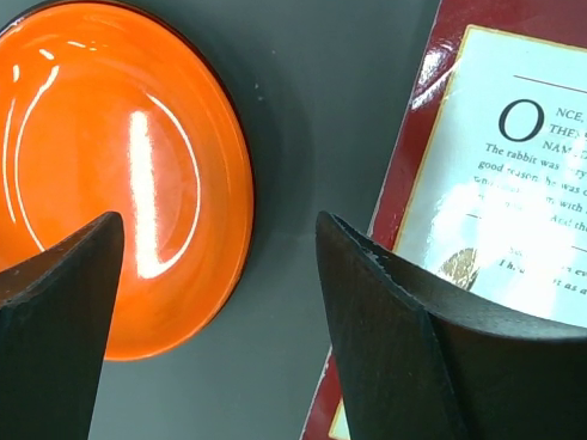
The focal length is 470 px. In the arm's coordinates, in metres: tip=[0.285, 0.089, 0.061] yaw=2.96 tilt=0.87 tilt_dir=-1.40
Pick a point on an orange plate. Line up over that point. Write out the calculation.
Orange plate: pixel (93, 112)
Spot straight below the gripper: (243, 209)
Gap right in the picture ≈ -0.073 m
Gap up in the picture ≈ 0.034 m
Picture right, in the arm's axes = (cos(yaw), sin(yaw)) = (cos(2.96), sin(2.96)) = (-0.984, 0.181)
Picture up, in the arm's axes = (-sin(yaw), cos(yaw)) = (-0.181, -0.984)
Move = gap right × picture right + gap up × picture up = -0.073 × (-0.984, 0.181) + 0.034 × (-0.181, -0.984) = (0.066, -0.047) m
Goal = tip + move = (0.285, 0.089) + (0.066, -0.047) = (0.351, 0.042) m
Length of the move = √(0.066² + (-0.047)²) = 0.081 m
Lined up already (within 0.02 m)? 0.081 ≥ 0.02, so no
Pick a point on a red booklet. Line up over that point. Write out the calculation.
Red booklet: pixel (495, 201)
Spot straight below the gripper: (243, 209)
Gap right in the picture ≈ 0.083 m
Gap up in the picture ≈ 0.007 m
Picture right, in the arm's axes = (cos(yaw), sin(yaw)) = (cos(2.96), sin(2.96)) = (-0.984, 0.181)
Picture up, in the arm's axes = (-sin(yaw), cos(yaw)) = (-0.181, -0.984)
Move = gap right × picture right + gap up × picture up = 0.083 × (-0.984, 0.181) + 0.007 × (-0.181, -0.984) = (-0.083, 0.008) m
Goal = tip + move = (0.285, 0.089) + (-0.083, 0.008) = (0.202, 0.097) m
Length of the move = √((-0.083)² + 0.008²) = 0.083 m
Lined up already (within 0.02 m)? 0.083 ≥ 0.02, so no
